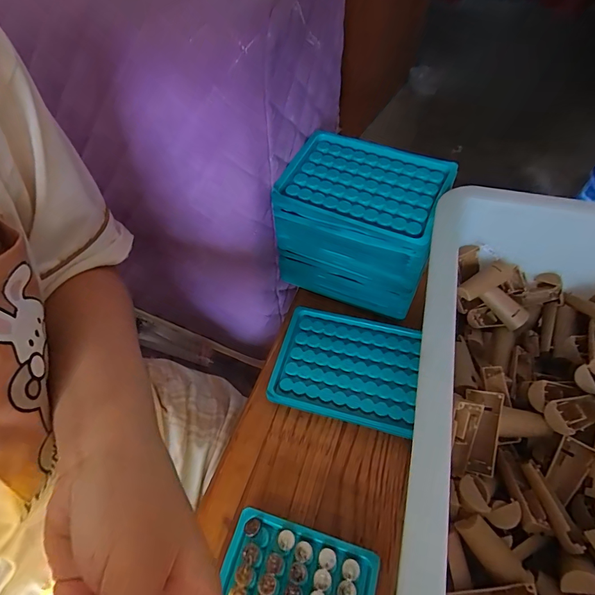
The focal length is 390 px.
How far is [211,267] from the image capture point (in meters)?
0.38

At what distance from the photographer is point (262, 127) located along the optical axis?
0.28 meters

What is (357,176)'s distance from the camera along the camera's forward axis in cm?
32.5

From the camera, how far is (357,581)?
9.43 inches

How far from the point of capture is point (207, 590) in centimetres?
15.3

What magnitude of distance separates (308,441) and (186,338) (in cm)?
23.7

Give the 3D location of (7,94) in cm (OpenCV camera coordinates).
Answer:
(-14.5, -10.1, 19.3)

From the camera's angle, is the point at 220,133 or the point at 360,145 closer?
the point at 220,133

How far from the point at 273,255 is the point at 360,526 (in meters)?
0.23

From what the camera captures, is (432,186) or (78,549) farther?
(432,186)

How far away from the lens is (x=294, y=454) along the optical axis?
0.31m

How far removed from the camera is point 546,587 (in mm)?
216

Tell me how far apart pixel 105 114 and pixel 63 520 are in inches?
11.11

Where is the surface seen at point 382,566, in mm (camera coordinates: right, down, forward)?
(56, 179, 256)

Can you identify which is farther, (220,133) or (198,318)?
(198,318)

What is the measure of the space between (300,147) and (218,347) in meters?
0.26

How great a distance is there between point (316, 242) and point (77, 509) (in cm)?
24.7

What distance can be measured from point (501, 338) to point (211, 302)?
0.27 metres

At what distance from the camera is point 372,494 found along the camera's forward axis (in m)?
0.29

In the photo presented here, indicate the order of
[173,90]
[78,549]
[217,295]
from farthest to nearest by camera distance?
[217,295] > [173,90] > [78,549]

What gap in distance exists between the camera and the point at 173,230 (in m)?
0.36

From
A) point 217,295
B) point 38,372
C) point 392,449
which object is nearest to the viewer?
point 38,372

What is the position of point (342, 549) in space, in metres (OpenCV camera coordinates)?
(0.029, 0.164, 0.251)
